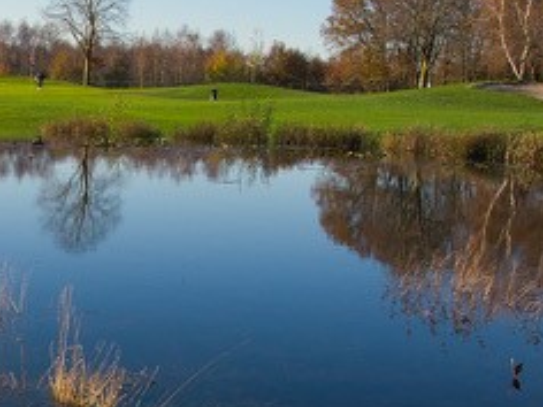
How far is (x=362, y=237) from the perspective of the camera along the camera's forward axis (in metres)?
17.8

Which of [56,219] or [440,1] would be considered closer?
[56,219]

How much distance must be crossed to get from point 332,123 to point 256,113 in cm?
373

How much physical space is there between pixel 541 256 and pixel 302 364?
755cm

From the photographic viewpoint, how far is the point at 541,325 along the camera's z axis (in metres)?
11.6

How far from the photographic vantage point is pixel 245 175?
27651 mm

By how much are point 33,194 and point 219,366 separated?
1320 cm

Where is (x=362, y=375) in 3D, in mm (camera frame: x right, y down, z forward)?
(842, 1624, 9344)

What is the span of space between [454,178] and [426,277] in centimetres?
1466

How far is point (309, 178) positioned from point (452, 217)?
7726 millimetres

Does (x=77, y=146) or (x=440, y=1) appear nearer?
(x=77, y=146)

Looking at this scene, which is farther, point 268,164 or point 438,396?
point 268,164

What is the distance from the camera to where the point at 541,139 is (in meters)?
32.4

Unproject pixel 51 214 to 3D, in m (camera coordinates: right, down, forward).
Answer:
(-4.20, 0.21, 18.58)

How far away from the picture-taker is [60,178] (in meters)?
24.7

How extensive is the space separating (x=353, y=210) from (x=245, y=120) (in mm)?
19604

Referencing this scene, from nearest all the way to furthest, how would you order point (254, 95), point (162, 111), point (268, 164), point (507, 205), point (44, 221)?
1. point (44, 221)
2. point (507, 205)
3. point (268, 164)
4. point (162, 111)
5. point (254, 95)

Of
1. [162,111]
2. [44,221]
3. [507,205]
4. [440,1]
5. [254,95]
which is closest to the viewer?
[44,221]

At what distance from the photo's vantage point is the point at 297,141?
38176 millimetres

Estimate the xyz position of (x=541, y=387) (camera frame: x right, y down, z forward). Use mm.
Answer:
(2428, 1681, 9229)

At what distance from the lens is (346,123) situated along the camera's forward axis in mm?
40167

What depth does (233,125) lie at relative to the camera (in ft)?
129

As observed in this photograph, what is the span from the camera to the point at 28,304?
36.8 ft
